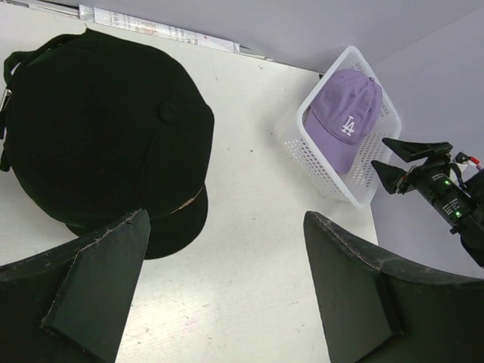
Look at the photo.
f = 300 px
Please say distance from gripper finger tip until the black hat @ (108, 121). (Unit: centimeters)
12.7cm

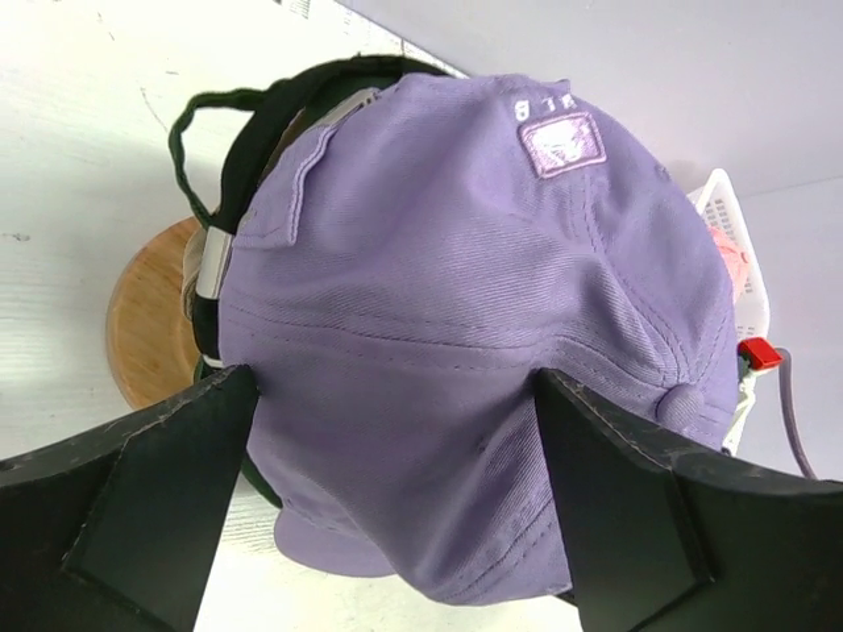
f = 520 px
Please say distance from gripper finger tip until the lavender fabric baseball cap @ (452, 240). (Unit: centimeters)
4.8cm

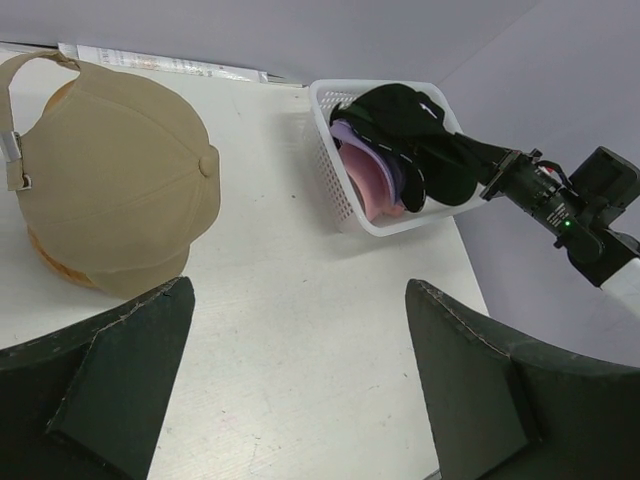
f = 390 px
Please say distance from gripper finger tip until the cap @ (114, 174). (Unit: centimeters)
21.5cm

